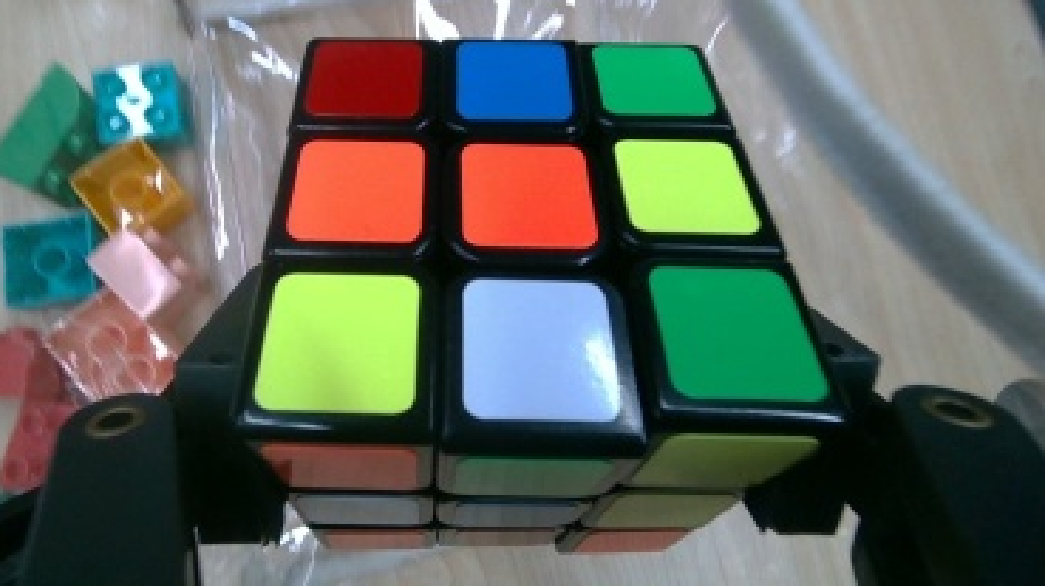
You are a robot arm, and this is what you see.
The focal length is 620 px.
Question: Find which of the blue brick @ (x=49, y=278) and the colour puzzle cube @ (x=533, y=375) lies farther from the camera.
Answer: My answer is the blue brick.

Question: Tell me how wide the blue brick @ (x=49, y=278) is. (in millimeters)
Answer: 30 mm

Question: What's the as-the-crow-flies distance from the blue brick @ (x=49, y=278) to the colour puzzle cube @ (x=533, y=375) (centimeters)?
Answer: It comes to 22.6 cm.

